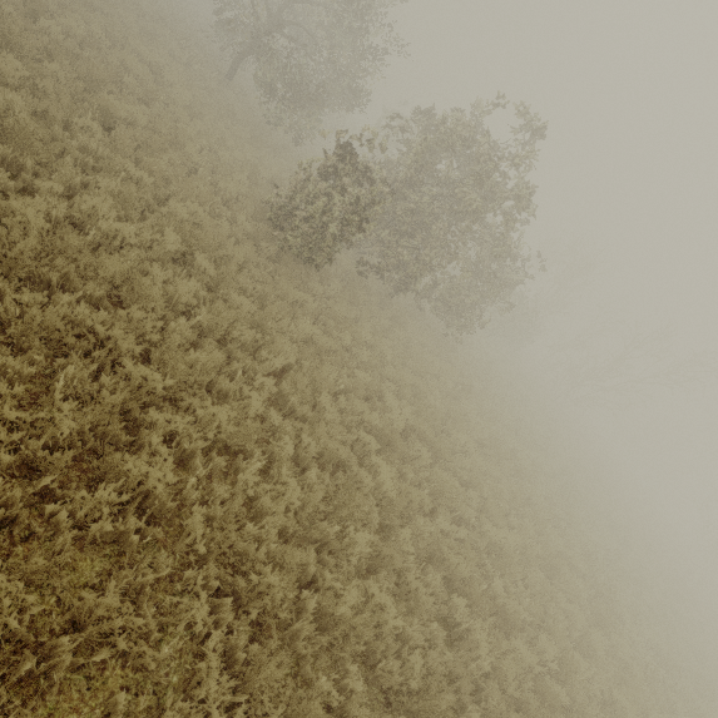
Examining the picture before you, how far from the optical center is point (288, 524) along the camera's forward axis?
5293 millimetres

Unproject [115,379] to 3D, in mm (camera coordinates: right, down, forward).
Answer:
(-3027, 245, 4889)

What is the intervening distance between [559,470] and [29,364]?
67.3 feet

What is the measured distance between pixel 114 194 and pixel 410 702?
29.8 feet

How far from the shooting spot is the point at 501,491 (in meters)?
11.5

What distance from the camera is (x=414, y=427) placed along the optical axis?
10.3 metres

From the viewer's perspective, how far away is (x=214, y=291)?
8152mm

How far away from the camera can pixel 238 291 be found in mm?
8362

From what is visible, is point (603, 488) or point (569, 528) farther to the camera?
point (603, 488)

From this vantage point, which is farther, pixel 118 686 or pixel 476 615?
pixel 476 615

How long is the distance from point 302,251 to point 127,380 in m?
6.95

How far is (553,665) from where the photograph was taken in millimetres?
7714

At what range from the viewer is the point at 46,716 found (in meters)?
2.68

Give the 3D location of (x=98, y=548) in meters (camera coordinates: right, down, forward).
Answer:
(-2.55, 1.85, 3.87)

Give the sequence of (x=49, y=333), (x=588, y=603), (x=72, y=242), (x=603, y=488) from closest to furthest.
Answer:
(x=49, y=333) → (x=72, y=242) → (x=588, y=603) → (x=603, y=488)

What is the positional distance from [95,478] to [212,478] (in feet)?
4.70

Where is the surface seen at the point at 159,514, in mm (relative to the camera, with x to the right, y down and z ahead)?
(-2268, 1761, 4513)

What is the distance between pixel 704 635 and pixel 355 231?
984 inches

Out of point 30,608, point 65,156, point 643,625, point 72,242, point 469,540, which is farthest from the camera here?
point 643,625

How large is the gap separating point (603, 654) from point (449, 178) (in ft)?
44.6

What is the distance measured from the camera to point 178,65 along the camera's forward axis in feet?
50.5

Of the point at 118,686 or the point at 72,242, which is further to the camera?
the point at 72,242

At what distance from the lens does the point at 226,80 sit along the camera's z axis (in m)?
20.4
